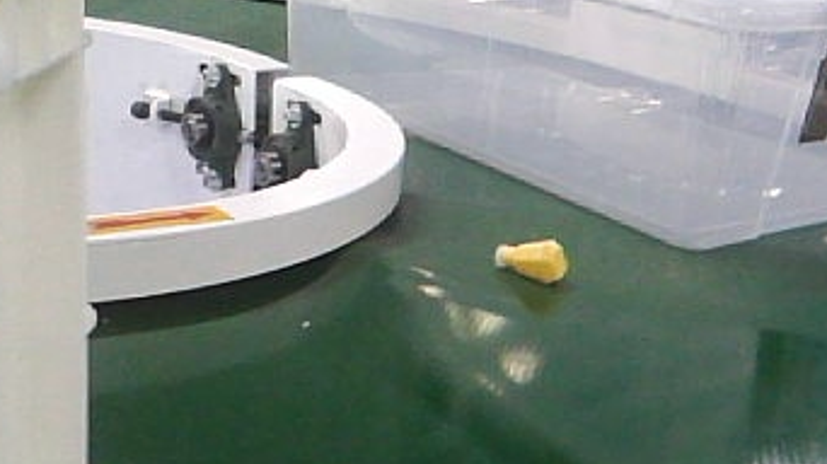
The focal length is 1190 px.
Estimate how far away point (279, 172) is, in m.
0.942
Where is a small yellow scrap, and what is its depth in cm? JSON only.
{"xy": [540, 262], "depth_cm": 71.2}
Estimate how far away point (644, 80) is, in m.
0.794
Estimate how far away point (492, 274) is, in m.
0.716
